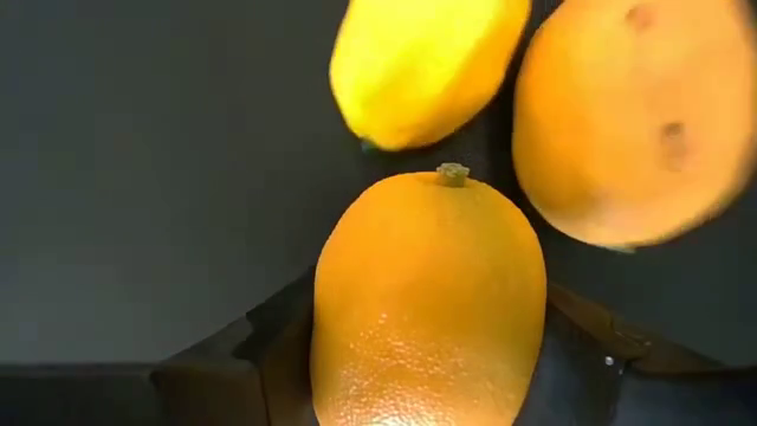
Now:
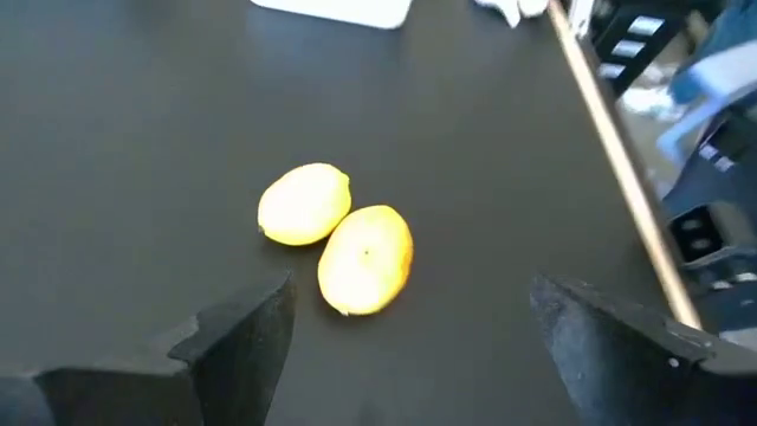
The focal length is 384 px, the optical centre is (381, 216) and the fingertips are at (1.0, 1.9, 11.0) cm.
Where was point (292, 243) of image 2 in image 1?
[435, 138]
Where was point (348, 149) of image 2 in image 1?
out of view
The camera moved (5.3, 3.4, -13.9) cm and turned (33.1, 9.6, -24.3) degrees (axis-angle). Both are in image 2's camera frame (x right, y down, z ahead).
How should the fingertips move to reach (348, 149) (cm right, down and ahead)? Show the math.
In image 1: out of view, so can't triangulate
Estimated depth: about 33.2 cm
Right of the camera = (x - centre x) * depth / focal length = (348 - 381) * 33.2 / 384 = -2.9 cm
Down from the camera = (y - centre y) * depth / focal length = (149 - 216) * 33.2 / 384 = -5.8 cm
Offset = (right, down, depth) - fingertips = (-2.9, -5.8, 33.2) - (1.0, 1.9, 11.0) = (-3.9, -7.7, 22.2) cm
Is that point where the fingertips would close? no
